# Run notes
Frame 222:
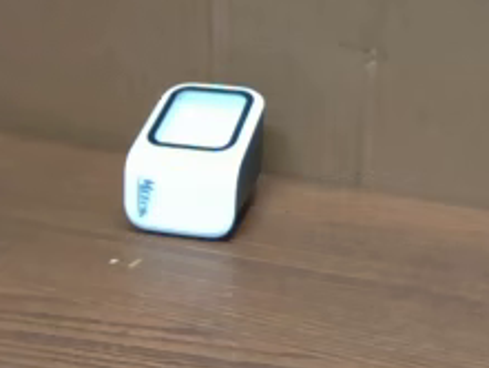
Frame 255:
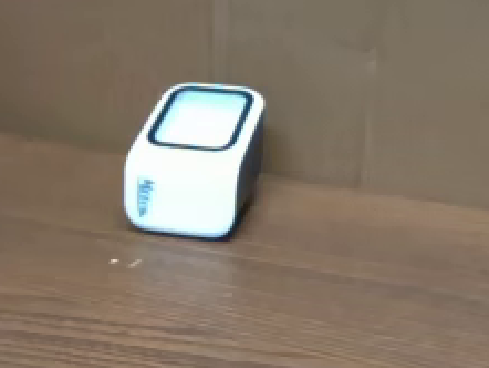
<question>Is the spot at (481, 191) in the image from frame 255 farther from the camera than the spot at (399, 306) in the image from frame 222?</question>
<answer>Yes.</answer>
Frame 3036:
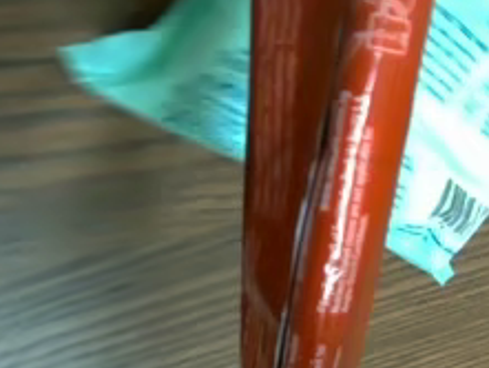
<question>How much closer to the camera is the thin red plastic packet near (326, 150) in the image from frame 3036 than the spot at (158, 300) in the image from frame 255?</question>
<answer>40.1 centimeters.</answer>
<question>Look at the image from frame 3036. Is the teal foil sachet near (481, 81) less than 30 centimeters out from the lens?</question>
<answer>Yes.</answer>
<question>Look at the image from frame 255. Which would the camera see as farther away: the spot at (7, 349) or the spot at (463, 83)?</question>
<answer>The spot at (463, 83).</answer>
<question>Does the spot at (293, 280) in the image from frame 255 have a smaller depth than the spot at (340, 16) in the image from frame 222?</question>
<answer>Yes.</answer>
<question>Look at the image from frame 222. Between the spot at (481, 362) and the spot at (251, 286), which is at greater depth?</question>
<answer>The spot at (251, 286).</answer>
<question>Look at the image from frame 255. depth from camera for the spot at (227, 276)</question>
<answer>About 51.4 centimeters.</answer>
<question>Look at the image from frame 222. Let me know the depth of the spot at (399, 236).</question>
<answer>About 56.9 centimeters.</answer>
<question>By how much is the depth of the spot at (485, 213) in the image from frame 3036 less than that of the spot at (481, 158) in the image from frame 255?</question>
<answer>41.2 centimeters.</answer>
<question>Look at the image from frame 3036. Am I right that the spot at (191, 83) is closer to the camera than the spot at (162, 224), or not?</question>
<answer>Yes.</answer>
